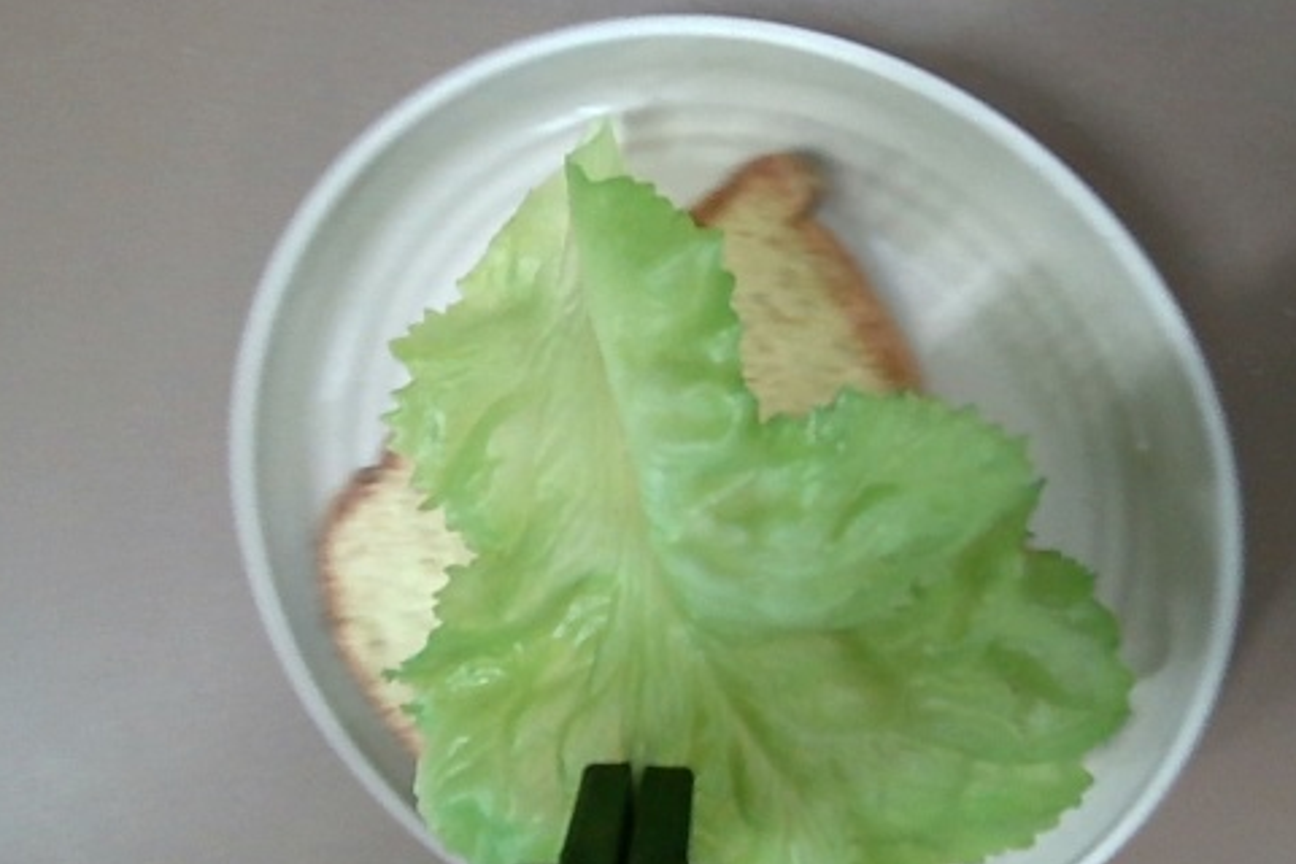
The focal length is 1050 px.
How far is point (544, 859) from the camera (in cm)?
15.2
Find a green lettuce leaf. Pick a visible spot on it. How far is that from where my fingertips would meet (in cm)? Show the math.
Where the fingertips would meet: at (642, 830), depth ≈ 16.4 cm
Green lettuce leaf: at (808, 608), depth ≈ 15.7 cm
Forward = object depth − fingertip depth = 15.7 − 16.4 = -0.7 cm
Right of the fingertips ≈ 2.5 cm
Down from the fingertips ≈ -3.6 cm
Straight-line distance = √(forward² + right² + down²) = √((-0.7)² + 2.5² + (-3.6)²) = 4.4 cm
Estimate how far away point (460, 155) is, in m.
0.196
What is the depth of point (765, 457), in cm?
15.7
